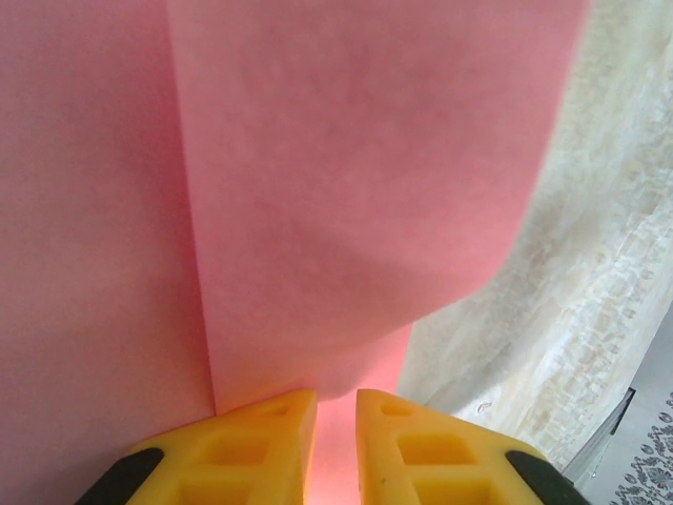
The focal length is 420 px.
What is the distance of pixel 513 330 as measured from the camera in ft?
0.53

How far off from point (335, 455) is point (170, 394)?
0.186ft

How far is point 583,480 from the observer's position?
23.01 inches

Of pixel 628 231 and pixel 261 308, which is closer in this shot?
pixel 261 308

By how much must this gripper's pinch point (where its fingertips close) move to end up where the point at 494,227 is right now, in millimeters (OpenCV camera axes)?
(47, -42, 26)

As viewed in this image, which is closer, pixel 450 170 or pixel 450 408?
pixel 450 170

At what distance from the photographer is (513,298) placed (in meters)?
0.15

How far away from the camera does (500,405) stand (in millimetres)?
189

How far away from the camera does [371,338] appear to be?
0.318 feet

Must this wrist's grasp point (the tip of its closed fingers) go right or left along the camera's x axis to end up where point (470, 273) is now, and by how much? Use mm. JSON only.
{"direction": "right", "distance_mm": 40}

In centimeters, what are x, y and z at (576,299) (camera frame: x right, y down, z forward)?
(12.4, 2.2, 20.6)

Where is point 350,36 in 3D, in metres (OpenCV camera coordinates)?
(0.003, -0.034, 0.064)

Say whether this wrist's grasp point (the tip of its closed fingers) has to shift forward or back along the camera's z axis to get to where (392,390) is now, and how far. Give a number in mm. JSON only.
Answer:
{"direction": "forward", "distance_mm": 22}

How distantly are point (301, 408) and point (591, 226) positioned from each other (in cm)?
15.9

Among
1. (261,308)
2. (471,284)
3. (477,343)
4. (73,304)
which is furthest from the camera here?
(477,343)

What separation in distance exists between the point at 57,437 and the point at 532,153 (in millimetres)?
125

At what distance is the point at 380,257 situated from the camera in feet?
0.28

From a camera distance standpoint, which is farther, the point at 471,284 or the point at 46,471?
the point at 471,284

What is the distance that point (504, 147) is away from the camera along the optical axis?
0.11 meters

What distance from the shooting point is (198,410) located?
71 mm

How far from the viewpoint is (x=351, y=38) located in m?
0.06

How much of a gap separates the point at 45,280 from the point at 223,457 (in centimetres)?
4.2

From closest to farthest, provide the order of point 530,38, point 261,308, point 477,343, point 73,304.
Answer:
point 73,304 → point 261,308 → point 530,38 → point 477,343

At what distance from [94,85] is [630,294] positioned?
34.7 centimetres

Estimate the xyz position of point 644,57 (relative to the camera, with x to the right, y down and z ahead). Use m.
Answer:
(0.110, -0.069, 0.143)

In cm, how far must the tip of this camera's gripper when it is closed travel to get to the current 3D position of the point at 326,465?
2.2

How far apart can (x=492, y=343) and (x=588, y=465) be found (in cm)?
55.8
